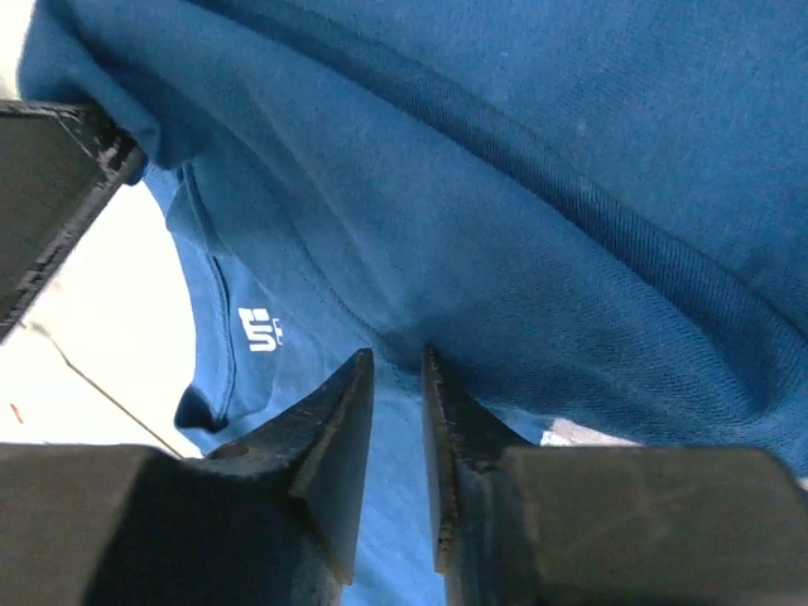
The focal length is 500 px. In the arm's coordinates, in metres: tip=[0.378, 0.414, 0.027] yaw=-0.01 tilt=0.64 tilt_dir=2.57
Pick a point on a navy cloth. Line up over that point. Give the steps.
Navy cloth: at (553, 192)
Going straight down, the gripper lands at: (396, 361)
Error right in the picture ≈ 0.039 m
Error up in the picture ≈ 0.058 m
Picture right, in the arm's axes = (cos(yaw), sin(yaw)) = (cos(-0.01), sin(-0.01)) = (1.000, -0.010)
Picture up, in the arm's axes = (-sin(yaw), cos(yaw)) = (0.010, 1.000)
Move = error right * picture right + error up * picture up = 0.039 * (1.000, -0.010) + 0.058 * (0.010, 1.000) = (0.040, 0.058) m
Goal = tip + move = (0.378, 0.414) + (0.040, 0.058) = (0.418, 0.472) m
Distance to move = sqrt(0.040^2 + 0.058^2) = 0.070 m
Lined up to begin with (within 0.02 m)? 0.070 >= 0.02, so no
